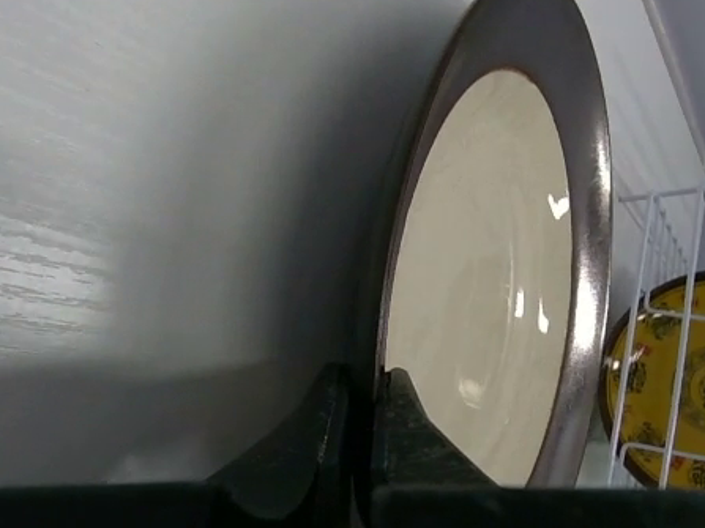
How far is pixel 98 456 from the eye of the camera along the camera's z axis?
0.118 m

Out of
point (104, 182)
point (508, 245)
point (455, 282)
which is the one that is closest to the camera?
point (104, 182)

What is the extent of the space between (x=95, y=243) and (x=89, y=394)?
2.8 cm

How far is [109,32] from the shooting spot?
0.117 m

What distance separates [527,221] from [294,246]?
0.119 metres

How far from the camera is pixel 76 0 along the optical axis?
112mm

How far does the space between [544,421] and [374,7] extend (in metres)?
0.182

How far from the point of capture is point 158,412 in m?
0.128

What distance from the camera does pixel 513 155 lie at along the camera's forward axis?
22.3 centimetres

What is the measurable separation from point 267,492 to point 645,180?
445 millimetres

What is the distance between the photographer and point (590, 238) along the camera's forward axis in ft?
0.897

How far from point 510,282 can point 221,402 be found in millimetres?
133

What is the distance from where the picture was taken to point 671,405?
35.5 cm

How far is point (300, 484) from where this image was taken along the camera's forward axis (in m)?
0.079

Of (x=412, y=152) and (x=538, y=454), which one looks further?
(x=538, y=454)

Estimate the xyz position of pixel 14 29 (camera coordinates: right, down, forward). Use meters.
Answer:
(-0.054, -0.037, 0.104)

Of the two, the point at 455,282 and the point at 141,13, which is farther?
the point at 455,282

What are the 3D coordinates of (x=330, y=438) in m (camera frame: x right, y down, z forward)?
(-0.004, 0.029, 0.099)

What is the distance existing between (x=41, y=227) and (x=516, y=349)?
7.22 inches

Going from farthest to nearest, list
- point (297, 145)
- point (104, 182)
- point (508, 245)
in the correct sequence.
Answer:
point (508, 245) > point (297, 145) > point (104, 182)

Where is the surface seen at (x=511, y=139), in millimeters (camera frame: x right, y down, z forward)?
(57, -44, 220)

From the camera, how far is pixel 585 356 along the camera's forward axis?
278 millimetres
